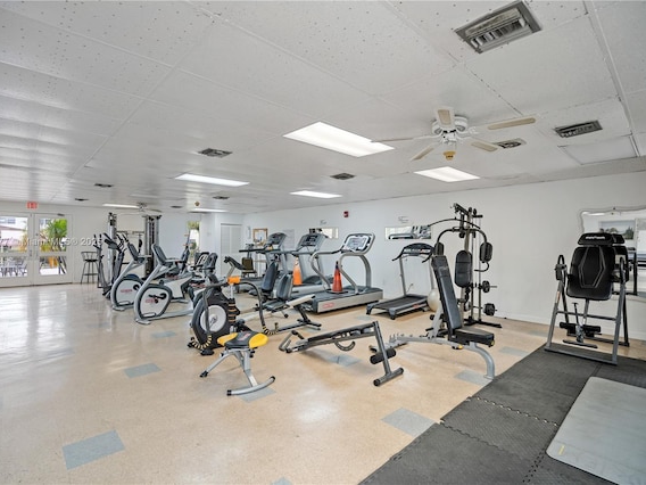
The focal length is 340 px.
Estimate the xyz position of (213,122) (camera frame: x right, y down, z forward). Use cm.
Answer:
(-96, -105, 293)

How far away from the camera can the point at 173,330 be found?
4.95 metres

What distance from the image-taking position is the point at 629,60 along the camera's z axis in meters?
1.92

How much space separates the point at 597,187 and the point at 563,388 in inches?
138

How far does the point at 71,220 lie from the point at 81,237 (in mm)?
578

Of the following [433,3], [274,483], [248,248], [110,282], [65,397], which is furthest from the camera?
[110,282]

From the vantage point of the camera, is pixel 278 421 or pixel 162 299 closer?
pixel 278 421

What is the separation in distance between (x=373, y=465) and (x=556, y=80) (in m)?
2.66

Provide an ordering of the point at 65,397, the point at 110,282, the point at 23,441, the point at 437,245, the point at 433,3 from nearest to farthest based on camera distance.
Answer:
the point at 433,3, the point at 23,441, the point at 65,397, the point at 437,245, the point at 110,282

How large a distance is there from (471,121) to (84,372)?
171 inches

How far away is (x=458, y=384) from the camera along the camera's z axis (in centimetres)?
317

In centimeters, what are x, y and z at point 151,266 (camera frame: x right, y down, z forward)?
(-451, 64, 880)

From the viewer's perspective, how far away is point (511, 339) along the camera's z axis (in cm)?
464

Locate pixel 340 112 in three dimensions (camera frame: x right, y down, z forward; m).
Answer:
(0.14, -1.03, 2.66)

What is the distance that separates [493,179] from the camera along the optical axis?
17.7ft

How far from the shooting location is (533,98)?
2432mm

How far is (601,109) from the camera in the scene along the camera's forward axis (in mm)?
2606

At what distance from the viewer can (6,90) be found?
2.27 metres

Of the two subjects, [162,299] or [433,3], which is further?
[162,299]

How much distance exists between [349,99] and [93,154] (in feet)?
10.6

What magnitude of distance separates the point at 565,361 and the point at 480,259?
1.74 meters

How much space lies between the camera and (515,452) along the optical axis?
2.16 m

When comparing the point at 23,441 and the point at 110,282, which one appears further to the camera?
the point at 110,282
